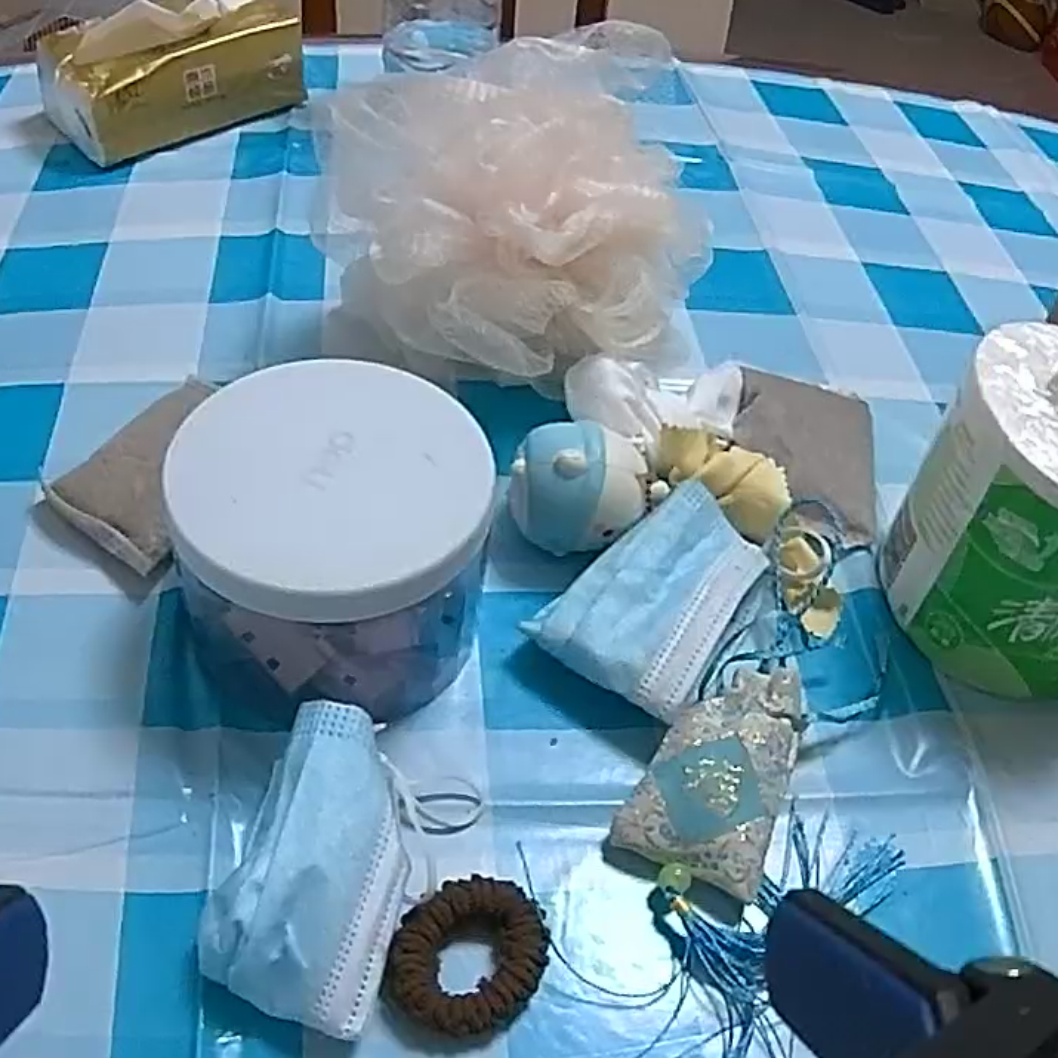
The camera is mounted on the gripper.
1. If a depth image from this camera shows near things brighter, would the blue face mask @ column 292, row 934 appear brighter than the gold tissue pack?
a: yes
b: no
a
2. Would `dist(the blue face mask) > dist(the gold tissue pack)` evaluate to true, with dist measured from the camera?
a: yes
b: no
b
